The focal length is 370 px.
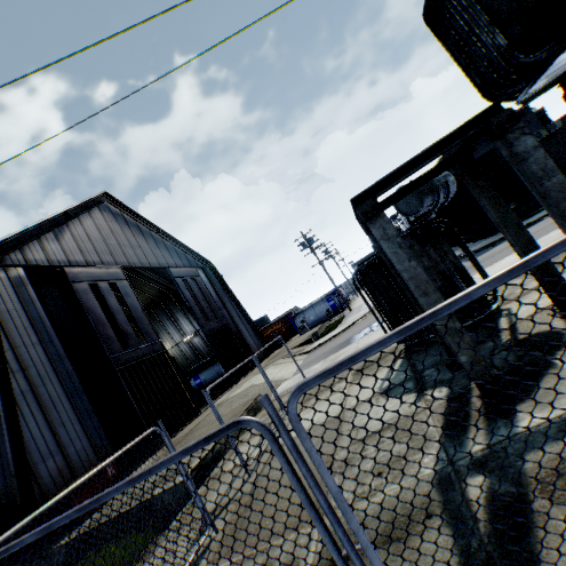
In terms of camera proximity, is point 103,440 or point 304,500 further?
point 103,440

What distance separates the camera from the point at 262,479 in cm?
780

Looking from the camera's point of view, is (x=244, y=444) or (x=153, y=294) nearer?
(x=244, y=444)

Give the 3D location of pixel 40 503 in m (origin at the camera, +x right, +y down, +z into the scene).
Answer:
(-8.11, 7.36, 11.98)

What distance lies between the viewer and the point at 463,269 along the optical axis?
9625 mm

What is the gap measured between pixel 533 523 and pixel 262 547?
142 inches

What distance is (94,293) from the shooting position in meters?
20.4

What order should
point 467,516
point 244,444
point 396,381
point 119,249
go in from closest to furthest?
1. point 467,516
2. point 396,381
3. point 244,444
4. point 119,249

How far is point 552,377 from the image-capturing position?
529 cm

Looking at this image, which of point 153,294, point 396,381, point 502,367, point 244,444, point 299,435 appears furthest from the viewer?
point 153,294

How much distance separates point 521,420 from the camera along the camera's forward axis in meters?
4.77

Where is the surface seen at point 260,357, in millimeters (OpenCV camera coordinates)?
(-2280, 7042, 34913)

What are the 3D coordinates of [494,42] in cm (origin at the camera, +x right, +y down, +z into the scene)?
(339, -388, 599)

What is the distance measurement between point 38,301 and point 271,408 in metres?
17.7

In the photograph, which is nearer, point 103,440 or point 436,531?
point 436,531

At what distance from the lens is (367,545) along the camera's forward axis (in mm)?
2233

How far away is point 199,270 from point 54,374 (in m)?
19.5

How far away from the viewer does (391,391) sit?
8.43 metres

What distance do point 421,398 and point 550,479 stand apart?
3511 mm

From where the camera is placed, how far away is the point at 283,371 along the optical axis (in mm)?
22574

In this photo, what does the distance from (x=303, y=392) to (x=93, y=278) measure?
2078cm

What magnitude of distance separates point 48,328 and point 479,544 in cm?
1748

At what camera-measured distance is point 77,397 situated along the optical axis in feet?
50.3
